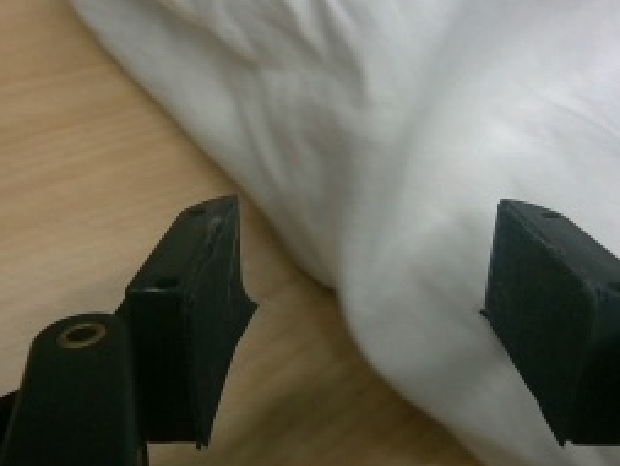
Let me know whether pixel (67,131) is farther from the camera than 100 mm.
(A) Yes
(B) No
A
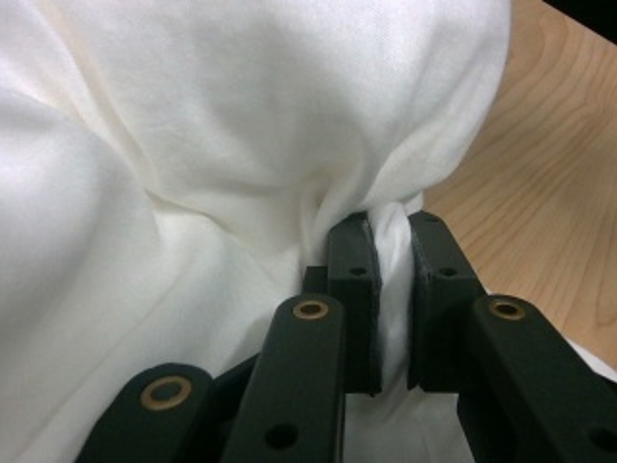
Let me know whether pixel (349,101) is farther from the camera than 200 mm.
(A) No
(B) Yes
A
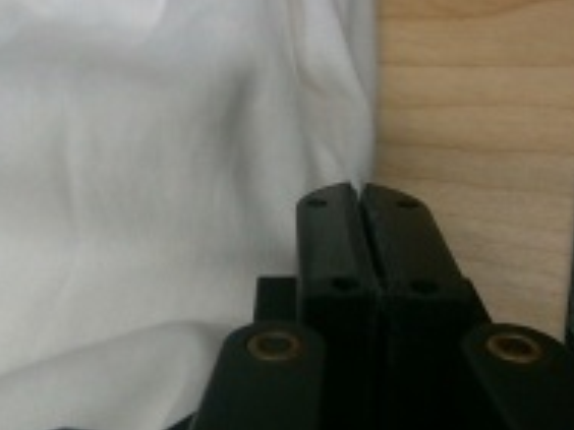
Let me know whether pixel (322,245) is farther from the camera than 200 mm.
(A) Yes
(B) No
B
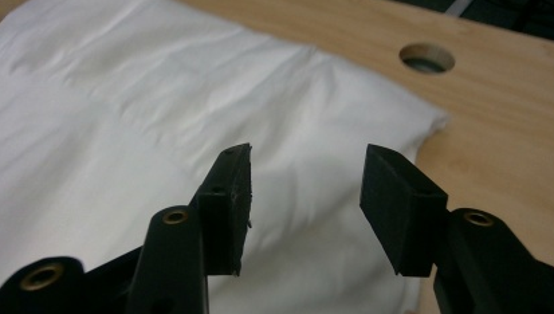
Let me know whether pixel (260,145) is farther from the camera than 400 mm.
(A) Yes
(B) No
B
